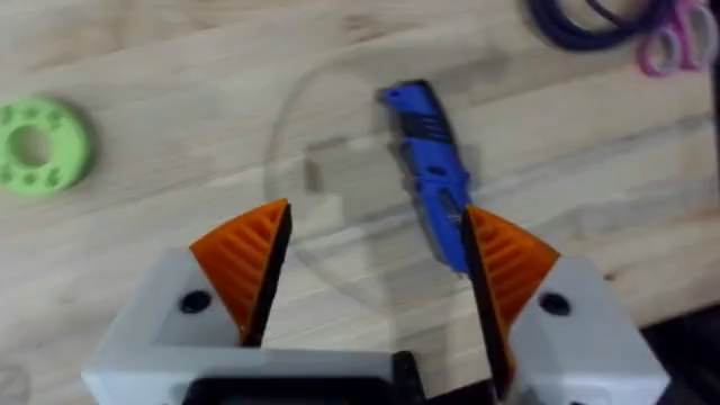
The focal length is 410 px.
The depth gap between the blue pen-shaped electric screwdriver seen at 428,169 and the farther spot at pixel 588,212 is 0.067m.
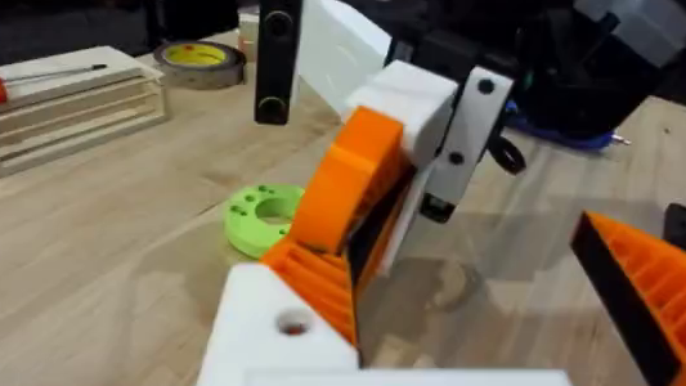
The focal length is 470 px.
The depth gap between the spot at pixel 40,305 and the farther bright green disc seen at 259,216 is 0.091m.
